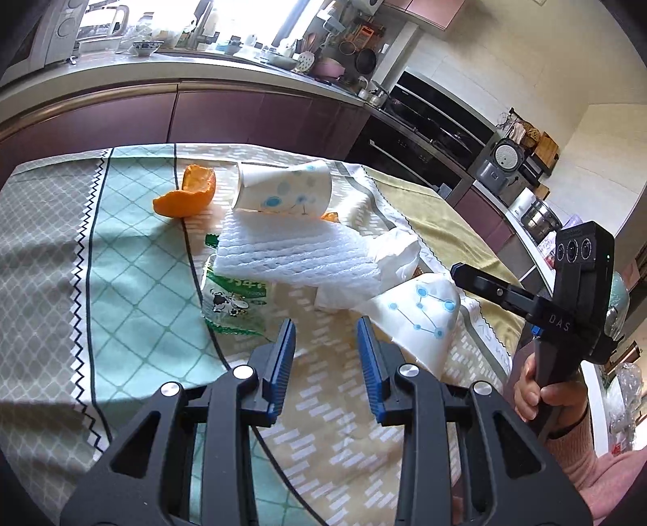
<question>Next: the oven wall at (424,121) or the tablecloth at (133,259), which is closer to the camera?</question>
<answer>tablecloth</answer>
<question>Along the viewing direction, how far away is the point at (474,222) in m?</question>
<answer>1.49</answer>
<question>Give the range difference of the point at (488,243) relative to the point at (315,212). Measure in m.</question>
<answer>1.25</answer>
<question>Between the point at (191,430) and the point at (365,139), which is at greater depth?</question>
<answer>point at (365,139)</answer>
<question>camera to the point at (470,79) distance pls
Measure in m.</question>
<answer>1.40</answer>
